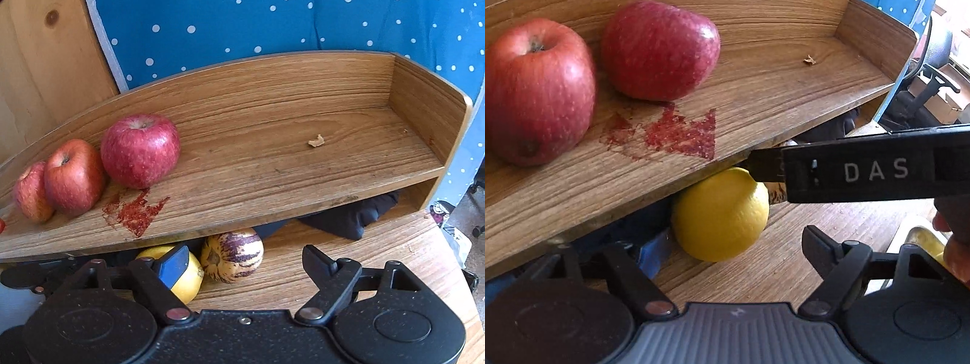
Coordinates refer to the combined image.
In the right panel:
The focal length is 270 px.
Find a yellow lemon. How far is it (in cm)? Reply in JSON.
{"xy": [722, 214], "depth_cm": 13.6}
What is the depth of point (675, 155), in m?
0.135
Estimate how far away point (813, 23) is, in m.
0.278
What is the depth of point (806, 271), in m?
0.180
